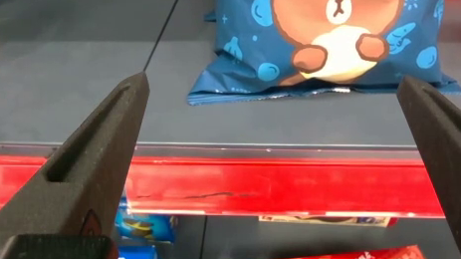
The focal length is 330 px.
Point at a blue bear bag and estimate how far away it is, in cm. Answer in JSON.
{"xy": [335, 5], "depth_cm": 20.9}
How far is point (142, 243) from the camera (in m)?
0.59
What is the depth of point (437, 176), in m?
0.10
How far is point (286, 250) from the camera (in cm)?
59.5
